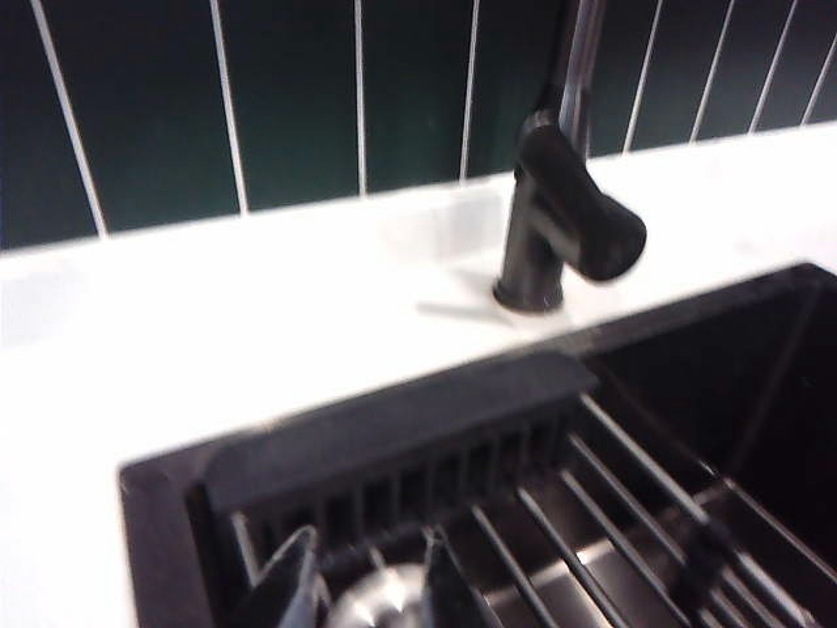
Distance the end effector must still advance to come level with the faucet at x=561, y=224 in meters?
0.25 metres
Current distance from fingertips to the grid rack at x=548, y=525 in meters?
0.26 metres
How far apart sideways are the gripper tips and the faucet at x=561, y=224, and in what direction in meters?
0.08 metres right
